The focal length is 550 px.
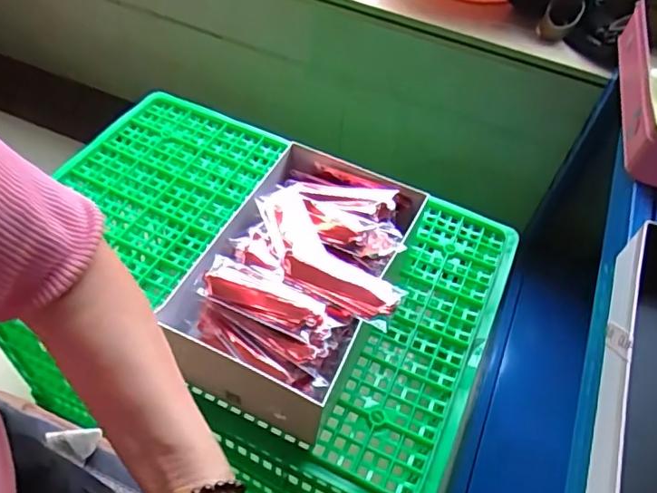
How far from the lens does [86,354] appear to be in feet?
1.093

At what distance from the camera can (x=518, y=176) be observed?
1271mm

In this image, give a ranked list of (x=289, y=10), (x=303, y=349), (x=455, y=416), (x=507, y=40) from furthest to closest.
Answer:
(x=289, y=10)
(x=507, y=40)
(x=455, y=416)
(x=303, y=349)

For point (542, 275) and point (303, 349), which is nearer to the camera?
point (303, 349)

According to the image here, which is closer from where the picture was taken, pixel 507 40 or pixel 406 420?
pixel 406 420

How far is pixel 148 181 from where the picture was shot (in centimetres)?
84.0

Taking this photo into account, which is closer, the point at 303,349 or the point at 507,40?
the point at 303,349

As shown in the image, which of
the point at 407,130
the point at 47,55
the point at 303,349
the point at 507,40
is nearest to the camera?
the point at 303,349

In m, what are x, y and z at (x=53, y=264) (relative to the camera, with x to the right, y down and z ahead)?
(-0.163, 0.010, 0.328)

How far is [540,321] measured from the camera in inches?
43.03

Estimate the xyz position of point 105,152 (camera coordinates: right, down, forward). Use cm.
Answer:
(-35.2, -14.8, 87.7)

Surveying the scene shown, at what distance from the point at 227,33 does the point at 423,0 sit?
0.437 metres

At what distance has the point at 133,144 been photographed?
886 mm

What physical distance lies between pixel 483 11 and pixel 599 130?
0.340m

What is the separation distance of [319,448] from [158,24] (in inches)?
43.91

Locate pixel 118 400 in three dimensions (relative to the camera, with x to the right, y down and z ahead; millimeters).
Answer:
(-123, 90, 325)

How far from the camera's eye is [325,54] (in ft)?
3.962

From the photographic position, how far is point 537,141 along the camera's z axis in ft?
3.775

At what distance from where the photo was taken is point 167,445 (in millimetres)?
317

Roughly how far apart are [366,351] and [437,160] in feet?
2.559

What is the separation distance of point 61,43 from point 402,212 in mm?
1269

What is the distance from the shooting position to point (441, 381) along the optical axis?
26.20 inches

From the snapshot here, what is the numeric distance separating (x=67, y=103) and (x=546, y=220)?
1.343 metres
